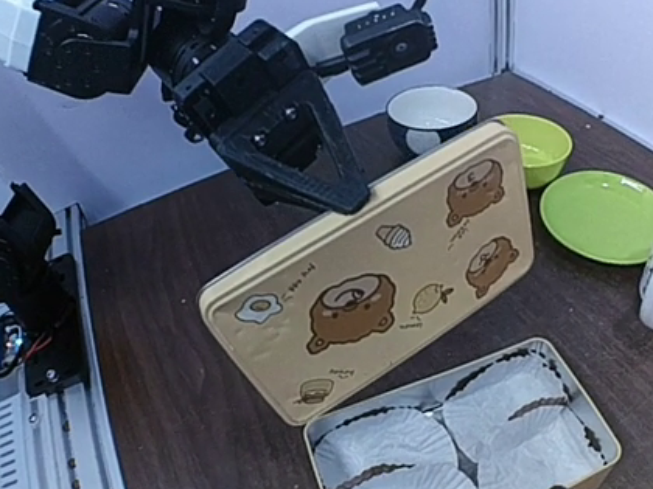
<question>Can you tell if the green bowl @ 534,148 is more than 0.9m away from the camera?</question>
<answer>no</answer>
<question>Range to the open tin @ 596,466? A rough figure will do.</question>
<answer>0.32m</answer>
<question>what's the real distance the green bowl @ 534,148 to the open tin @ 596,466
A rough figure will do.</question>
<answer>0.39m</answer>
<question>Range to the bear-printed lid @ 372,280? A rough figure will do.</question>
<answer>0.27m</answer>
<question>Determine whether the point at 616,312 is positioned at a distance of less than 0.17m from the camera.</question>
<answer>no</answer>
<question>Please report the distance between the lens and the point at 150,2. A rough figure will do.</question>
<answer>0.30m</answer>
